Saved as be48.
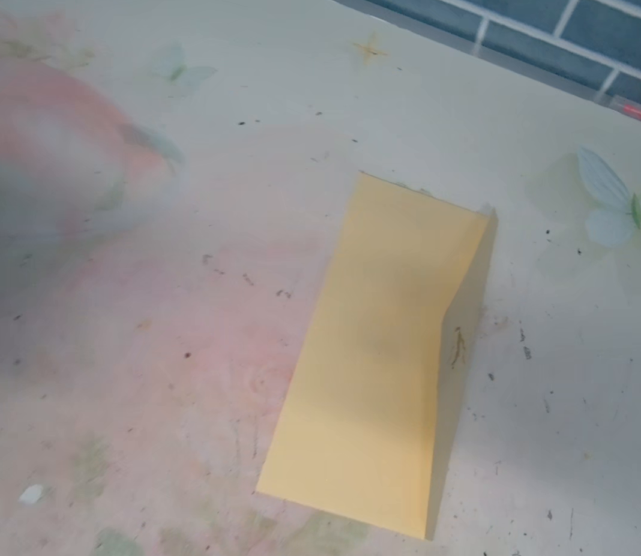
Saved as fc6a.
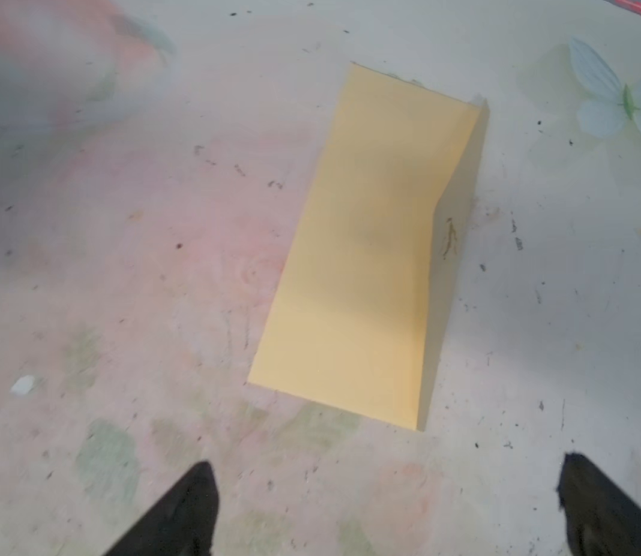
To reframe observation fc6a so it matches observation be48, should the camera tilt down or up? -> up
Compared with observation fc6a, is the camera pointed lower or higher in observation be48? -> higher
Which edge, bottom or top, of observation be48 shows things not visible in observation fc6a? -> top
